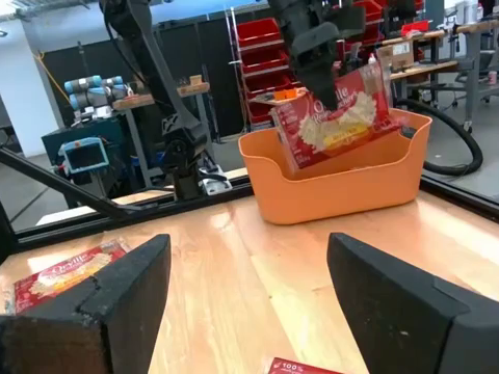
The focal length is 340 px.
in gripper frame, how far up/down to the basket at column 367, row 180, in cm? Down 9.6 centimeters
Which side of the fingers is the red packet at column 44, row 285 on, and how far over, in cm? Left 24.5 centimeters
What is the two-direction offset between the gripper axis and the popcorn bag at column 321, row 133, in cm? Right 14.7 centimeters, then down 4.4 centimeters
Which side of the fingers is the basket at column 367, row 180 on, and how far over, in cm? Right 19.7 centimeters
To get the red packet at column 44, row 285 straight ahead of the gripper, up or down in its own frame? Down
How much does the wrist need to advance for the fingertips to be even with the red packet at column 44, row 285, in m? About 0.283 meters
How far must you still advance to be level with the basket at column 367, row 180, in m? About 0.341 meters
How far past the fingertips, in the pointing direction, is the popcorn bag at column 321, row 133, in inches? About 16.0 inches
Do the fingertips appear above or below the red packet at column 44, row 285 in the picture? Above
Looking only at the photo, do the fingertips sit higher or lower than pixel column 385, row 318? Higher
